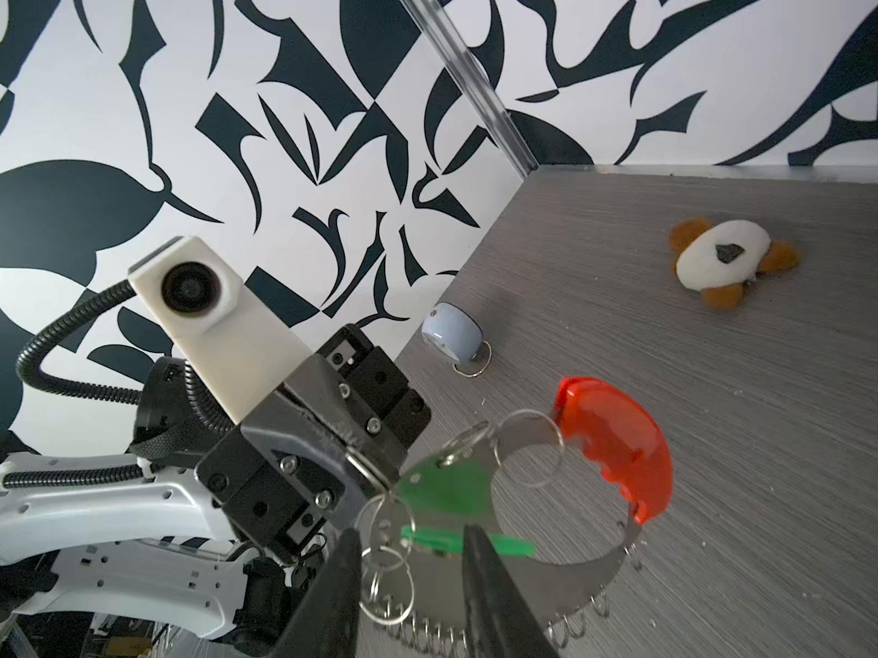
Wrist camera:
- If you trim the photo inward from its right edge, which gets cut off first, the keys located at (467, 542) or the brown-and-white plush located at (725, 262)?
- the brown-and-white plush
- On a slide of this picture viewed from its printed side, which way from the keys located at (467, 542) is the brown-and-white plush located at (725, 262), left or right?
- right
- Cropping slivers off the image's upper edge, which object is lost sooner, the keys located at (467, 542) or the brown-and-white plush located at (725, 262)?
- the brown-and-white plush
